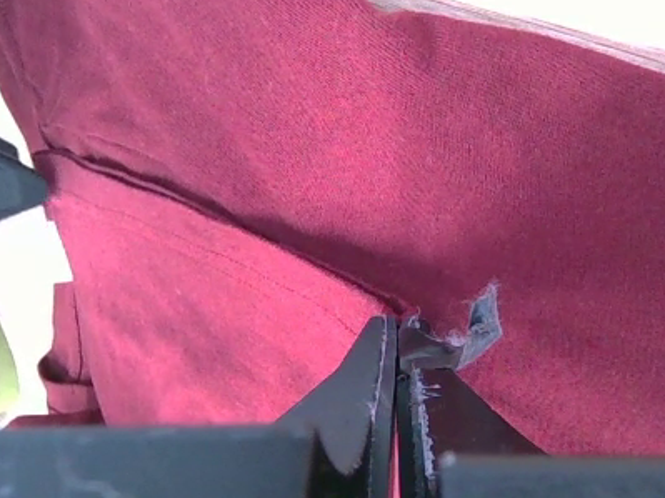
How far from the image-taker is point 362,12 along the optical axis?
0.140 metres

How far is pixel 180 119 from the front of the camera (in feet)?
0.662

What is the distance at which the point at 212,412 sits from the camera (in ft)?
0.766

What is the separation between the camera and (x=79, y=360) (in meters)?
0.323

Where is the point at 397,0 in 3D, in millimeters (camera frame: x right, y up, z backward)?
(15, 56, -145)

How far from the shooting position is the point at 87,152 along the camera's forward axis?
0.800 feet

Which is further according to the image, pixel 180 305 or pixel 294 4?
pixel 180 305

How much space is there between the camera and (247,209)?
0.194 meters

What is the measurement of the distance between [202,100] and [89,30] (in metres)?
0.056

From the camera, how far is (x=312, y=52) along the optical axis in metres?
0.153

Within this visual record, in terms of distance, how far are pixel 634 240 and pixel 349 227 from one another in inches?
2.84

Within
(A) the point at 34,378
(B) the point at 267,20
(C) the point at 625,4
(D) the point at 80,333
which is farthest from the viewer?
(A) the point at 34,378

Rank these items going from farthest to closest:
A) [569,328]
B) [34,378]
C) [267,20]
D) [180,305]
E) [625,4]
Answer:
[34,378] → [180,305] → [267,20] → [569,328] → [625,4]

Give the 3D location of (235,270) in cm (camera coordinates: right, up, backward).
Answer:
(-2.9, -0.7, -20.5)

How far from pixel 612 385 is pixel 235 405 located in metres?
0.130

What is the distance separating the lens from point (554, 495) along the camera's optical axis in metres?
0.031

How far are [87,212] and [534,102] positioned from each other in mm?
187

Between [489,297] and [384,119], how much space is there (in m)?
0.047

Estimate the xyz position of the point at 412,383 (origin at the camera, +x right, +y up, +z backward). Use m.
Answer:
(0.013, -0.021, -0.102)

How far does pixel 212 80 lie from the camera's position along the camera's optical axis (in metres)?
0.184

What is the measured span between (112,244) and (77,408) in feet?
0.397

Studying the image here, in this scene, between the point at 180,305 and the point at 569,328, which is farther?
the point at 180,305

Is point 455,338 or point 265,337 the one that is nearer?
point 455,338
